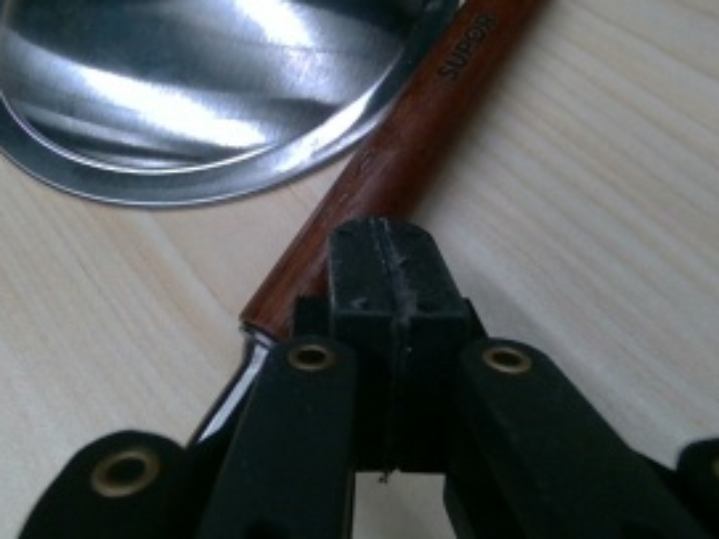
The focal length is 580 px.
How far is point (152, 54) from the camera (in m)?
0.159
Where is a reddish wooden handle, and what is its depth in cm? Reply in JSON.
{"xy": [391, 171], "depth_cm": 10.9}
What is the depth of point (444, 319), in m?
0.072
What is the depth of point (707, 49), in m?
0.144
